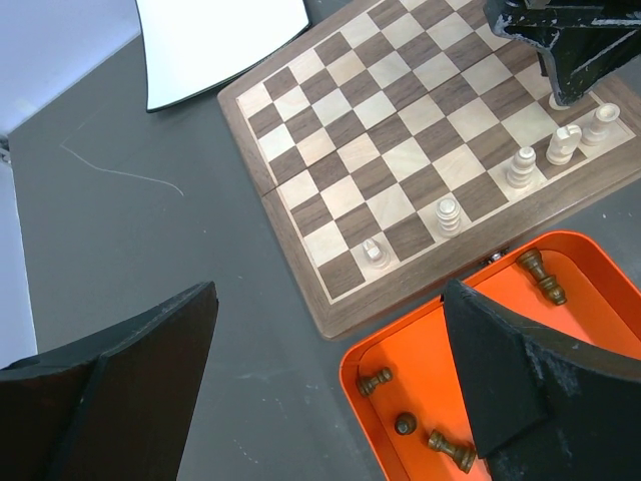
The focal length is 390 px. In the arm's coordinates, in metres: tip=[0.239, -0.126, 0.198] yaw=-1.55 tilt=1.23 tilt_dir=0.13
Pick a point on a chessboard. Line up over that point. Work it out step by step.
Chessboard: pixel (397, 109)
Where the gripper would land: (392, 331)
Error right in the picture ≈ 0.013 m
Error up in the picture ≈ 0.189 m
Picture right, in the arm's axes = (cos(yaw), sin(yaw)) = (cos(-1.55), sin(-1.55)) = (0.021, -1.000)
Picture up, in the arm's axes = (-sin(yaw), cos(yaw)) = (1.000, 0.021)
Move = error right × picture right + error up × picture up = 0.013 × (0.021, -1.000) + 0.189 × (1.000, 0.021) = (0.189, -0.009) m
Target = tip + move = (0.239, -0.126) + (0.189, -0.009) = (0.428, -0.135) m
Distance to move = √(0.189² + (-0.009)²) = 0.189 m
Lined up already (within 0.02 m)? 0.189 ≥ 0.02, so no
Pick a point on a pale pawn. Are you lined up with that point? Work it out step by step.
Pale pawn: pixel (566, 139)
Where the gripper would land: (392, 331)
Error right in the picture ≈ 0.124 m
Error up in the picture ≈ 0.114 m
Picture right, in the arm's axes = (cos(yaw), sin(yaw)) = (cos(-1.55), sin(-1.55)) = (0.021, -1.000)
Picture up, in the arm's axes = (-sin(yaw), cos(yaw)) = (1.000, 0.021)
Move = error right × picture right + error up × picture up = 0.124 × (0.021, -1.000) + 0.114 × (1.000, 0.021) = (0.117, -0.122) m
Target = tip + move = (0.239, -0.126) + (0.117, -0.122) = (0.356, -0.248) m
Distance to move = √(0.117² + (-0.122)²) = 0.169 m
Lined up (within 0.02 m)? 0.169 ≥ 0.02, so no
